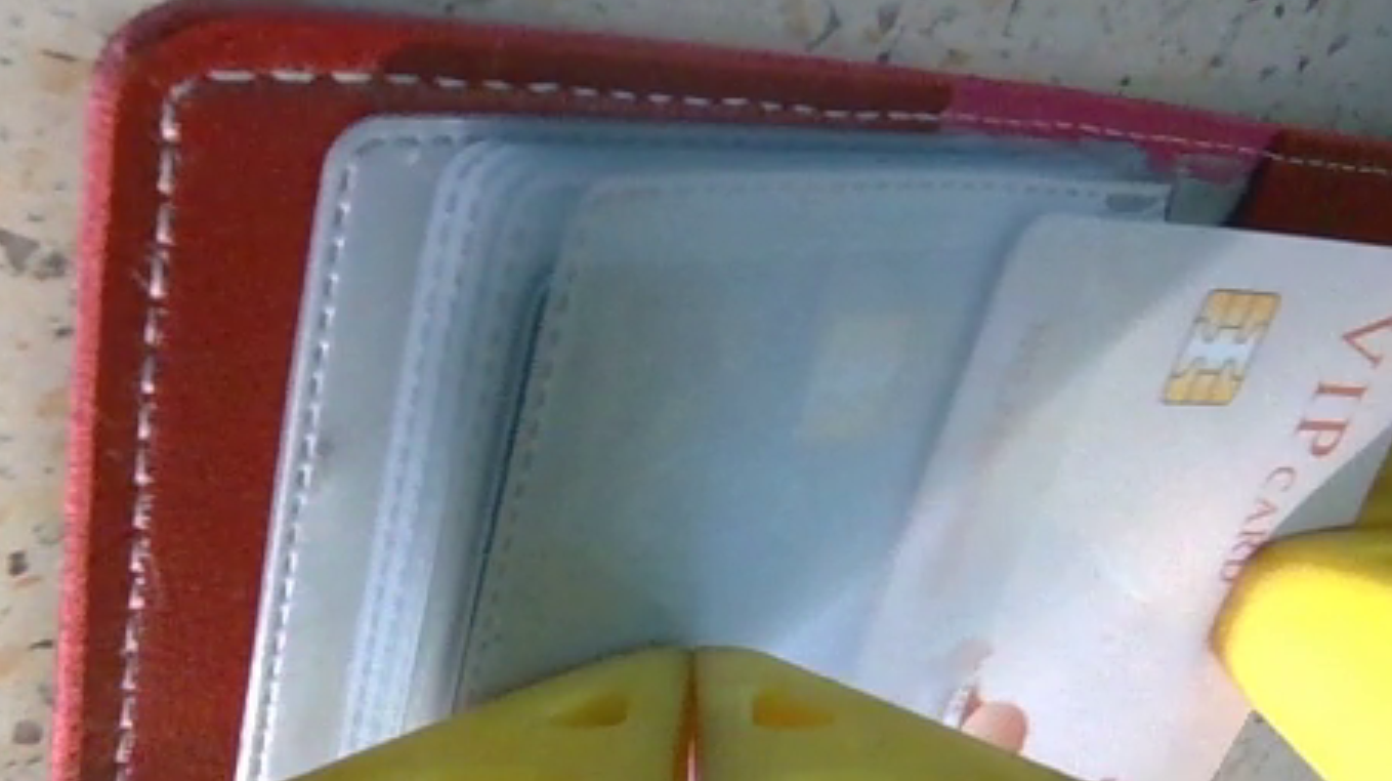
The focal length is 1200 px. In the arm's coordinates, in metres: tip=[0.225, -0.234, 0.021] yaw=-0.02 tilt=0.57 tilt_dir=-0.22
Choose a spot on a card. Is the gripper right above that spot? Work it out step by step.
Card: at (1181, 395)
Where the gripper would land: (606, 604)
Gap right in the picture ≈ 0.049 m
Gap up in the picture ≈ 0.013 m
Picture right, in the arm's axes = (cos(yaw), sin(yaw)) = (cos(-0.02), sin(-0.02)) = (1.000, -0.020)
Picture up, in the arm's axes = (-sin(yaw), cos(yaw)) = (0.020, 1.000)
Move = gap right · picture right + gap up · picture up = 0.049 · (1.000, -0.020) + 0.013 · (0.020, 1.000) = (0.049, 0.012) m
New position = tip + move = (0.225, -0.234) + (0.049, 0.012) = (0.274, -0.222) m
Distance to move = √(0.049² + 0.012²) = 0.050 m
Lined up (within 0.02 m)? 0.050 ≥ 0.02, so no
